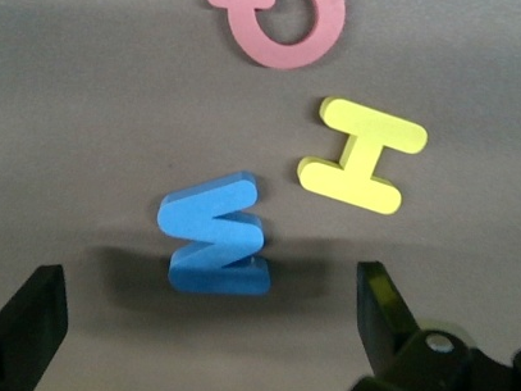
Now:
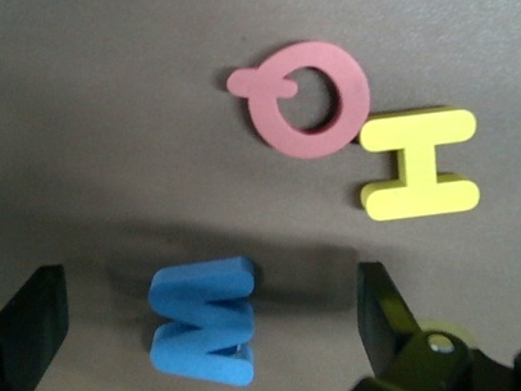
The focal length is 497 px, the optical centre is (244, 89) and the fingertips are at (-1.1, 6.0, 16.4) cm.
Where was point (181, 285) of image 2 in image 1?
[189, 206]
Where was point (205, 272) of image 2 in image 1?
[209, 189]
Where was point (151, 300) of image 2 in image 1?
[162, 226]
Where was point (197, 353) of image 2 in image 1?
[213, 268]
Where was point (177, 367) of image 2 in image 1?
[196, 284]
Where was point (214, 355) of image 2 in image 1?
[229, 269]
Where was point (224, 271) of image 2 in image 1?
[227, 185]
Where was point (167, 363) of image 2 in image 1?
[186, 282]
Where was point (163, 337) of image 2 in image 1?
[179, 258]
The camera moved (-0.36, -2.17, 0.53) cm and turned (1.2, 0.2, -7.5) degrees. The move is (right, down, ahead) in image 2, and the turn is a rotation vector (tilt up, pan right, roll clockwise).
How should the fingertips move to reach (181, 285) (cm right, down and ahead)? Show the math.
In image 1: (189, 206)
Lens distortion: small
With the camera's turn undone = (189, 206) rotated by (-1.2, -0.2, 7.5) degrees = (171, 209)
Disparity in y = 209 - 285 = -76 px
Pixels from centre = 209 - 89 = 120 px
Depth = (focal length · move down - pixels from centre · move ahead) / disparity = (497 · (-2.17) - 120 · 0.53) / (-76) = (-1078.49 - 63.6) / (-76) = -1142.09 / (-76) = 15.0 cm
Right of the camera = (x - centre x) · depth / focal length = (181 - 244) · 15.0 / 497 = -1.9 cm
Down from the camera = (y - centre y) · depth / focal length = (285 - 89) · 15.0 / 497 = 5.9 cm
Offset = (right, down, depth) - fingertips = (-1.9, 5.9, 15.0) - (-1.1, 6.0, 16.4) = (-0.8, -0.1, -1.4) cm
Is that point where the fingertips would close? yes
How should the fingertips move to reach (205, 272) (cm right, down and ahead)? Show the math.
In image 1: (209, 189)
Lens distortion: small
With the camera's turn undone = (209, 189) rotated by (-1.2, -0.2, 7.5) degrees = (194, 194)
Disparity in y = 194 - 272 = -78 px
Pixels from centre = 194 - 89 = 105 px
Depth = (focal length · move down - pixels from centre · move ahead) / disparity = (497 · (-2.17) - 105 · 0.53) / (-78) = (-1078.49 - 55.65) / (-78) = -1134.14 / (-78) = 14.5 cm
Right of the camera = (x - centre x) · depth / focal length = (205 - 244) · 14.5 / 497 = -1.1 cm
Down from the camera = (y - centre y) · depth / focal length = (272 - 89) · 14.5 / 497 = 5.3 cm
Offset = (right, down, depth) - fingertips = (-1.1, 5.3, 14.5) - (-1.1, 6.0, 16.4) = (0.0, -0.7, -1.9) cm
Is that point where the fingertips would close? yes
